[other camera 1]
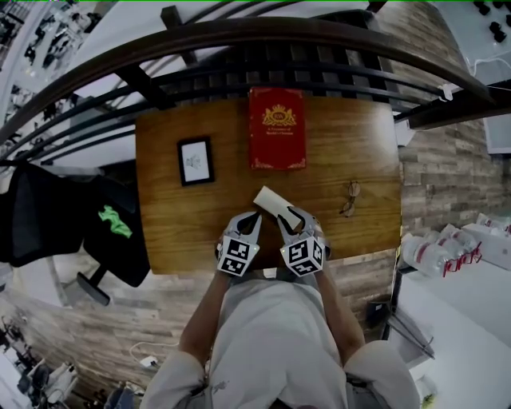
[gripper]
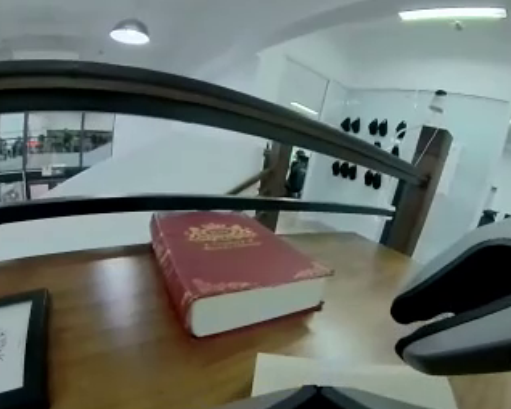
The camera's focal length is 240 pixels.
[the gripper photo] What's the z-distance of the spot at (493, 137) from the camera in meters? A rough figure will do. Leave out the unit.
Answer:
2.0
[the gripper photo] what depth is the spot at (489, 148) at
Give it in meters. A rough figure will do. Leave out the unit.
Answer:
2.0
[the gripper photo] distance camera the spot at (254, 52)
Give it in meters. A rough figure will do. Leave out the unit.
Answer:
3.0
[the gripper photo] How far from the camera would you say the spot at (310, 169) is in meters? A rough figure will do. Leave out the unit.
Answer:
4.0
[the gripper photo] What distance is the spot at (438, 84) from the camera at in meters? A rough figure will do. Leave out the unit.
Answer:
2.6
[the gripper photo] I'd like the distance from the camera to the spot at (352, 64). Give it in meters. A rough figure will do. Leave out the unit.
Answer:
3.6
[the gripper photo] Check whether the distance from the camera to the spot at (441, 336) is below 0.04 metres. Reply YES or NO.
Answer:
NO.
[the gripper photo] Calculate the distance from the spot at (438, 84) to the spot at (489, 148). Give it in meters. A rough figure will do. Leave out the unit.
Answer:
1.1
